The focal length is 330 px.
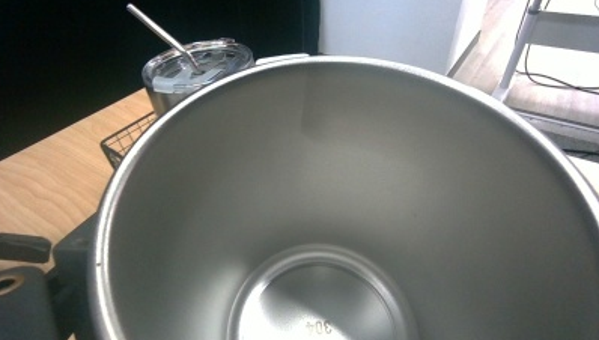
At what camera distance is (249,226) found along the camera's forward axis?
0.123 meters

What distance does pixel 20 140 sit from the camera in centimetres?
90.5

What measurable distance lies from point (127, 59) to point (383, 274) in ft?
3.981

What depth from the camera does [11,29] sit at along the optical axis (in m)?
0.821

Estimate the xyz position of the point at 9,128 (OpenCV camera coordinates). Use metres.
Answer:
(-0.798, -0.114, 0.878)

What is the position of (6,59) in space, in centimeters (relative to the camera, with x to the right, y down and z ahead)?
(-76.1, -28.8, 83.1)

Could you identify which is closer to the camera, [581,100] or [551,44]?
[551,44]

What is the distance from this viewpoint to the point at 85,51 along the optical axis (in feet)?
3.185

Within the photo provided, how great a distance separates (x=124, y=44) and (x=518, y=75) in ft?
6.329

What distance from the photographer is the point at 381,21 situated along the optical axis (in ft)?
5.551

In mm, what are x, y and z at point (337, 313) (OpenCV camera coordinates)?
(14, 54, 122)

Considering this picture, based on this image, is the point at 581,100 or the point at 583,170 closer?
the point at 583,170

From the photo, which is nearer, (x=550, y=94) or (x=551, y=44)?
(x=551, y=44)

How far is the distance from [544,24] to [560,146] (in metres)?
0.534

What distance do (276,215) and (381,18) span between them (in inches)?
70.68

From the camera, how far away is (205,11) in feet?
4.294

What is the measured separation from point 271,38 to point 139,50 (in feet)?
2.161

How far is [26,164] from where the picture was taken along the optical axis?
0.444 meters

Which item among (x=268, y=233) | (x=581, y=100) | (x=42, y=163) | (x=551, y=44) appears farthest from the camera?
(x=581, y=100)

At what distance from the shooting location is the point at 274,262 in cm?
13.6

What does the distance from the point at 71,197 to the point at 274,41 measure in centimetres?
136.8

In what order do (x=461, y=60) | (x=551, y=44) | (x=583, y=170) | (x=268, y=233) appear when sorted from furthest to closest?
(x=461, y=60), (x=551, y=44), (x=583, y=170), (x=268, y=233)

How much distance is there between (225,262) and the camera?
0.372ft
